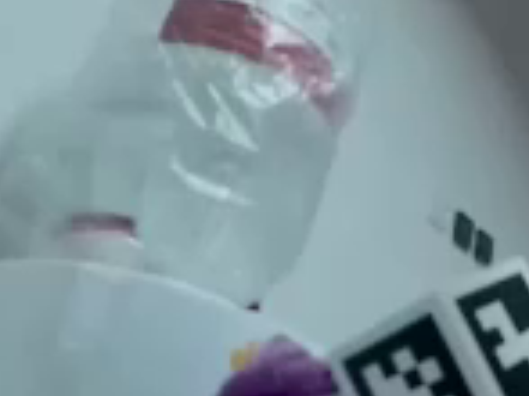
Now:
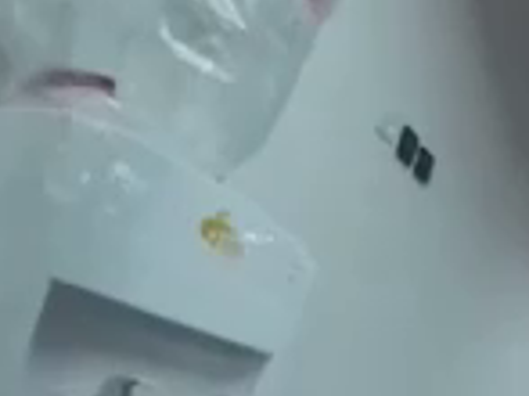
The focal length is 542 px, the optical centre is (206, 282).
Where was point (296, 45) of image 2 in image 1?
[316, 156]
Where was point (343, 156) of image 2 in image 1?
[396, 252]
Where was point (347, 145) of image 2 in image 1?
[398, 240]
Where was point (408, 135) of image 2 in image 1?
[462, 219]
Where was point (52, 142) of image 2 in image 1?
[64, 295]
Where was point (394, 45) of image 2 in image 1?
[432, 132]
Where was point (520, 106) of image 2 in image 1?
out of view
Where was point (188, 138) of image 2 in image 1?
[215, 268]
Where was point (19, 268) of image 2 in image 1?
out of view
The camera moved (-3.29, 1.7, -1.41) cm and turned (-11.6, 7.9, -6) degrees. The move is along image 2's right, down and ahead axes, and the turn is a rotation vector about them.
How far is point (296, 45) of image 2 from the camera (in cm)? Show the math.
Same point in image 1: (316, 156)
Lens distortion: too large to triangulate
Depth ≈ 48.0 cm
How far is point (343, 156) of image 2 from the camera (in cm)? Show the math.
Same point in image 1: (396, 252)
Lens distortion: too large to triangulate
Depth ≈ 123.4 cm
